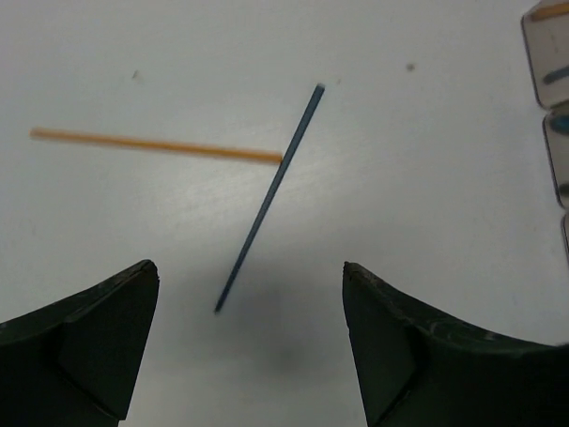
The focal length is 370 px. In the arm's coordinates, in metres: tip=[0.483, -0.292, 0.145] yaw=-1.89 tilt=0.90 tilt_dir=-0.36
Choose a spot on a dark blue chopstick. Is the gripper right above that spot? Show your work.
Dark blue chopstick: at (269, 199)
Going straight down, the gripper lands at: (248, 253)
Offset right in the image ≈ 0.015 m
Offset up in the image ≈ 0.041 m
Image right, in the arm's axes = (cos(yaw), sin(yaw)) = (cos(-1.89), sin(-1.89)) = (-0.314, -0.949)
Image up, in the arm's axes = (-sin(yaw), cos(yaw)) = (0.949, -0.314)
Move = offset right × image right + offset up × image up = 0.015 × (-0.314, -0.949) + 0.041 × (0.949, -0.314) = (0.034, -0.027) m
Goal = tip + move = (0.483, -0.292) + (0.034, -0.027) = (0.517, -0.319) m
Length of the move = √(0.034² + (-0.027)²) = 0.043 m
Lined up (within 0.02 m)? 0.043 ≥ 0.02, so no
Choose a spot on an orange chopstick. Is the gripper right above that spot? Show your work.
Orange chopstick: at (155, 145)
Going straight down, the gripper lands at: (248, 253)
Offset right in the image ≈ -0.070 m
Offset up in the image ≈ 0.081 m
Image right, in the arm's axes = (cos(yaw), sin(yaw)) = (cos(-1.89), sin(-1.89)) = (-0.314, -0.949)
Image up, in the arm's axes = (-sin(yaw), cos(yaw)) = (0.949, -0.314)
Move = offset right × image right + offset up × image up = -0.070 × (-0.314, -0.949) + 0.081 × (0.949, -0.314) = (0.099, 0.041) m
Goal = tip + move = (0.483, -0.292) + (0.099, 0.041) = (0.582, -0.251) m
Length of the move = √(0.099² + 0.041²) = 0.107 m
Lined up (within 0.02 m)? 0.107 ≥ 0.02, so no
